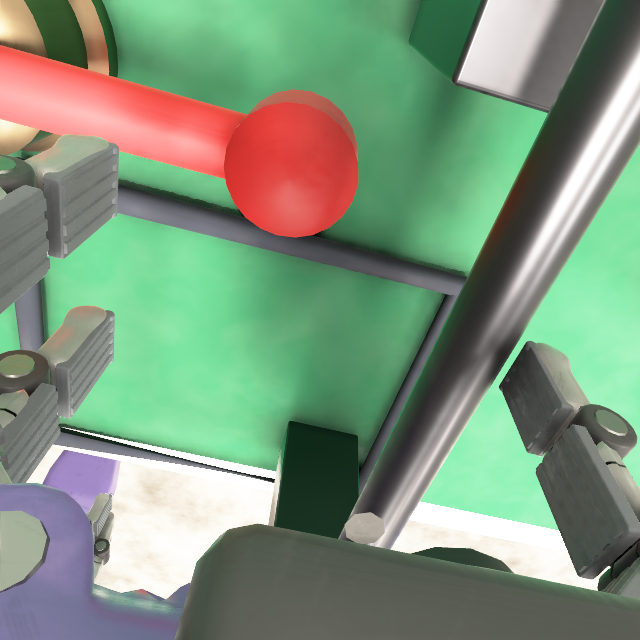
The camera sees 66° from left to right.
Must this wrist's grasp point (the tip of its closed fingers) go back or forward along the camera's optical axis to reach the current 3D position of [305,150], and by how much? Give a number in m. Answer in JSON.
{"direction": "forward", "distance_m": 0.028}

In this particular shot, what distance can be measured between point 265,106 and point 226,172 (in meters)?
0.030

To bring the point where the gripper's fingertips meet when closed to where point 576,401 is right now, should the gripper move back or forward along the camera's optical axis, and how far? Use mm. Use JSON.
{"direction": "back", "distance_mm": 22}

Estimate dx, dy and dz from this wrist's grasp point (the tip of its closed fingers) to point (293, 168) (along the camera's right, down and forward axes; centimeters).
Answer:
(-1.1, -5.6, 3.0)

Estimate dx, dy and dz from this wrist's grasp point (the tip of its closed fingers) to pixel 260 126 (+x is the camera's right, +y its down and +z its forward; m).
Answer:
(-0.023, -0.070, 0.026)

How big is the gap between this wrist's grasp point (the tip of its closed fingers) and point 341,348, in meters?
0.208

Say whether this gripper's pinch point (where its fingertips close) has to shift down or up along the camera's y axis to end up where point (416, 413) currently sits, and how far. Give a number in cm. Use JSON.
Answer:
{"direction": "down", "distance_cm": 3.3}

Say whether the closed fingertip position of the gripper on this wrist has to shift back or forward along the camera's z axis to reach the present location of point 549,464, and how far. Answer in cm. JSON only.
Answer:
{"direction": "back", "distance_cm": 2.5}

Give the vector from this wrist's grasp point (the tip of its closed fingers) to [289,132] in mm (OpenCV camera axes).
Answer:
(-12, -68, 25)

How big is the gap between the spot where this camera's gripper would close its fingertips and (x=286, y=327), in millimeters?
199

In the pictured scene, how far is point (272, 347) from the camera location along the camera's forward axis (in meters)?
0.363

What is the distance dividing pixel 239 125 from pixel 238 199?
28 millimetres

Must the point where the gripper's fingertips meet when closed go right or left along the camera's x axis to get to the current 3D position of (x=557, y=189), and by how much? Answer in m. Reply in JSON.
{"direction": "right", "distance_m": 0.056}

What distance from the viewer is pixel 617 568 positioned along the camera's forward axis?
10.7cm

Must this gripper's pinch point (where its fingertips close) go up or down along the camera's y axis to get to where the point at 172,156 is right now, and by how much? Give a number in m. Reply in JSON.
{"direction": "up", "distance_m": 0.065}

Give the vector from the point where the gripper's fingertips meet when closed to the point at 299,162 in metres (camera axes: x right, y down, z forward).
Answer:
(-0.008, -0.058, 0.029)

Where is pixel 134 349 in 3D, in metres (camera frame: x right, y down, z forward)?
(-0.141, 0.022, 0.370)

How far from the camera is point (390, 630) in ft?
0.072

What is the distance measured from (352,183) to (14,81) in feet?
0.437

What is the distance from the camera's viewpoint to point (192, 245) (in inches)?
12.56
